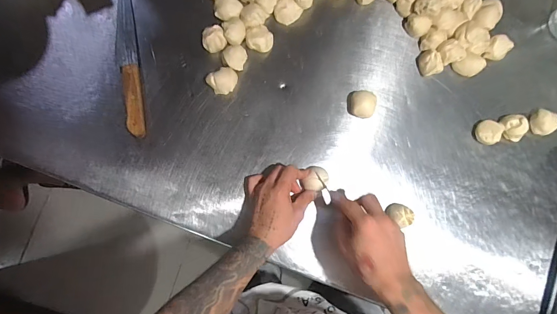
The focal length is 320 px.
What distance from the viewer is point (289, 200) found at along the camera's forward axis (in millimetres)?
499

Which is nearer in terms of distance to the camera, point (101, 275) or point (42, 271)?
point (42, 271)

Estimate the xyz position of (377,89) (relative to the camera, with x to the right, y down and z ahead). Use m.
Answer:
(0.179, -0.122, 0.584)

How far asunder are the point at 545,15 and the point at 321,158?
529 millimetres

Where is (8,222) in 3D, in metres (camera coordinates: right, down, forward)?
(-1.023, 0.250, 1.233)

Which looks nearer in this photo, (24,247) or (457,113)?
(457,113)

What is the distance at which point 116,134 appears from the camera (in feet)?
1.810

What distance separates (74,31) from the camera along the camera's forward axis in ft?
1.862

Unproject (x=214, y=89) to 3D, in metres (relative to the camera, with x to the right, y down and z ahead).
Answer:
(-0.111, -0.117, 0.561)

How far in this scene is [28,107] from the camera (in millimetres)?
534

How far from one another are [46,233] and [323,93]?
1.351 metres

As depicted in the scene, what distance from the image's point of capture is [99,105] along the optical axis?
1.828 feet

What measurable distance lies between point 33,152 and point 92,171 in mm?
98

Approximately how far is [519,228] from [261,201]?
47.1cm

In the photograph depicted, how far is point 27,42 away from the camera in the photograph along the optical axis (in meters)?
0.572

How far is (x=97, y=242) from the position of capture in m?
1.487

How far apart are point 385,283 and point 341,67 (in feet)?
1.206

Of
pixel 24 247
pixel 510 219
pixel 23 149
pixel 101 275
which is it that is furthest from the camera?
pixel 101 275

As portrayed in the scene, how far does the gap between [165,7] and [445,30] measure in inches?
19.52

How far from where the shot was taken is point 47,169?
53.4 cm

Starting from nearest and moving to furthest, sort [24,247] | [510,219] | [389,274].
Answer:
[389,274], [510,219], [24,247]

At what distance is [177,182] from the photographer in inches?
21.70

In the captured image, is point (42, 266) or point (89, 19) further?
point (42, 266)
